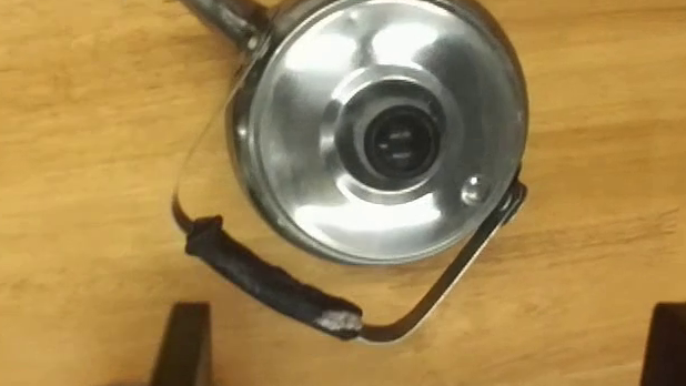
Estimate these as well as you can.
How much depth separates the black-gripped bail handle located at x=273, y=282 from the spot at x=621, y=91? No need to be exact.
Answer:
2 inches
Calculate the distance from the black-gripped bail handle located at x=273, y=282 to the spot at x=53, y=249. No need to be exact.
Answer:
5 inches
How far would I have to move to get from the spot at x=4, y=50 to the spot at x=191, y=376 in a straight line? No need to be exact.
Answer:
10 inches
Judging from the image, how far is the spot at x=385, y=322 from the spot at x=621, y=91? No need to be exact.
Answer:
6 inches
From the camera, how far is the spot at x=260, y=335? No need to be exact.
Answer:
15 inches
